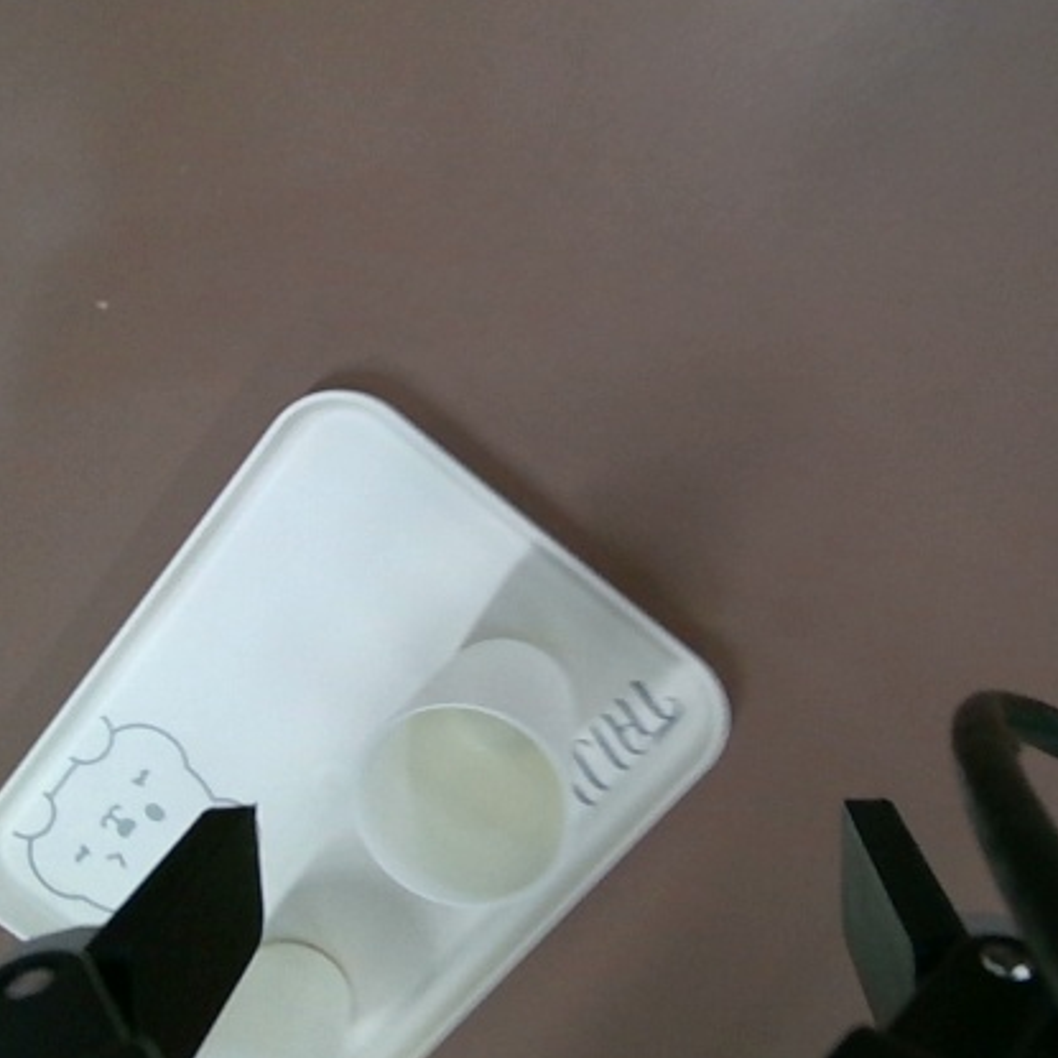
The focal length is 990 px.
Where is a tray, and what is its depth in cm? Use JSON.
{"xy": [350, 557], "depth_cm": 39.9}
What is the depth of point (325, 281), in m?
0.382
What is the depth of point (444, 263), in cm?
37.6
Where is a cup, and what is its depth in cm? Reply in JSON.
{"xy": [452, 778], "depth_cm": 35.5}
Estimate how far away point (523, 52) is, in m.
0.358
